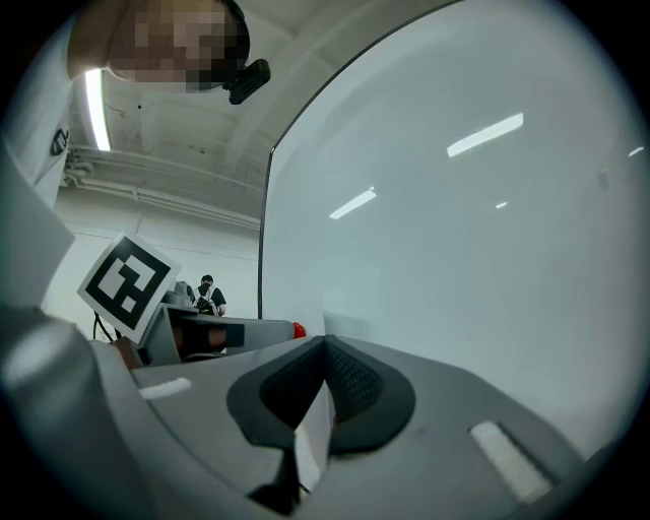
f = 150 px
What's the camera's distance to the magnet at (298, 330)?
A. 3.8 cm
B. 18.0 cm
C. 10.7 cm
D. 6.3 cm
B.
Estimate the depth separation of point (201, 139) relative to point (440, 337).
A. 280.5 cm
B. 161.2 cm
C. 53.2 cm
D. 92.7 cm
B.
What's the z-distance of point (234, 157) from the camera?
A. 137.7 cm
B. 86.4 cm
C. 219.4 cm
C.
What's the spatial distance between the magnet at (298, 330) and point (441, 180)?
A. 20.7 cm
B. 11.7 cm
A.
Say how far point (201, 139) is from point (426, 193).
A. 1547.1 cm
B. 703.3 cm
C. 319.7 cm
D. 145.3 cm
C.
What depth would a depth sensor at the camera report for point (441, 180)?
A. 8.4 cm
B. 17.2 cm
A.
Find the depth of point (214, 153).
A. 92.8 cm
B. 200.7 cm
B.
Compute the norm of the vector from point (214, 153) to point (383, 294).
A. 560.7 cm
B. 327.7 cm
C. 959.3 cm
B.
